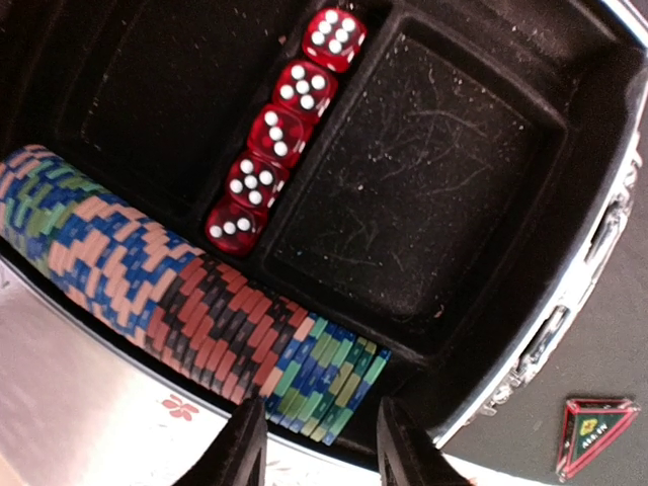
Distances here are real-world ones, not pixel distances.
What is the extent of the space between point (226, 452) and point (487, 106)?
132 mm

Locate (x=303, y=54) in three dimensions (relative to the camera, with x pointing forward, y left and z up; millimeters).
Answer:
(98, 6, 58)

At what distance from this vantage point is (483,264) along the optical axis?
0.379 feet

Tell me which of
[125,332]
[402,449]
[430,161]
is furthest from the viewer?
[430,161]

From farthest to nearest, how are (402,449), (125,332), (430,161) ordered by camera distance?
(430,161) > (125,332) > (402,449)

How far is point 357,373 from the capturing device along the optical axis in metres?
0.098

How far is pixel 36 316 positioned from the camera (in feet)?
0.321

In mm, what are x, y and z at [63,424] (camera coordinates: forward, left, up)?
(84, 89, -64)

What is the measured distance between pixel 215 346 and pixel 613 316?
181mm

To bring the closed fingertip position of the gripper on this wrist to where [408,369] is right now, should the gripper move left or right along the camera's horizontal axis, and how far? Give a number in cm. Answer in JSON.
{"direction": "right", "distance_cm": 3.4}

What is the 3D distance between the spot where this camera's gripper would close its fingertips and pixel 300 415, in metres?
0.007

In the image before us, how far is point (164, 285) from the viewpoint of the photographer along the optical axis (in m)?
0.092

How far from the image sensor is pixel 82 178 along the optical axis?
3.95 inches

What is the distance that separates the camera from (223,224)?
10.7 centimetres

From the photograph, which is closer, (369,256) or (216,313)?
(216,313)

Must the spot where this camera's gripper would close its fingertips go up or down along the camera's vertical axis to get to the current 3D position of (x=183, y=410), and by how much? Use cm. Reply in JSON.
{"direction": "down", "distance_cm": 3.3}

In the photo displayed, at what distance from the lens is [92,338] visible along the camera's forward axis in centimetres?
10.4

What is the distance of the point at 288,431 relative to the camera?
0.110m

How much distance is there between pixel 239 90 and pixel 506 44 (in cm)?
10.1

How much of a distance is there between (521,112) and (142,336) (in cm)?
14.9

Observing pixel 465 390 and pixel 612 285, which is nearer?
pixel 465 390

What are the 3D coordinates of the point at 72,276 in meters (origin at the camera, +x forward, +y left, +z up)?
(0.088, 0.077, -0.012)

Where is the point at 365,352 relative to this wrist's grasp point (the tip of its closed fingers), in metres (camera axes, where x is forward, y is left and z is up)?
(0.010, -0.013, 0.016)

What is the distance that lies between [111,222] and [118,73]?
0.213 feet

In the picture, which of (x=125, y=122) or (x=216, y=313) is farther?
(x=125, y=122)

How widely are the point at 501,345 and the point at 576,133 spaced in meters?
0.078

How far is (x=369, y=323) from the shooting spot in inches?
4.55
